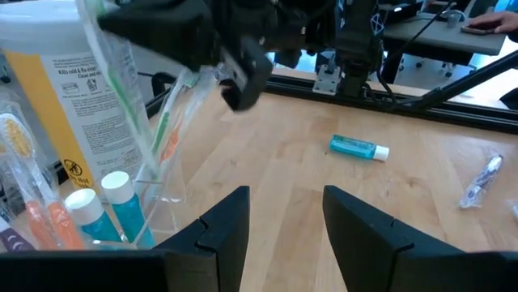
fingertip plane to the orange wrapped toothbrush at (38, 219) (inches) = 2.2
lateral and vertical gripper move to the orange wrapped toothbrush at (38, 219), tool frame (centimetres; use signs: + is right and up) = (-16.6, -5.3)
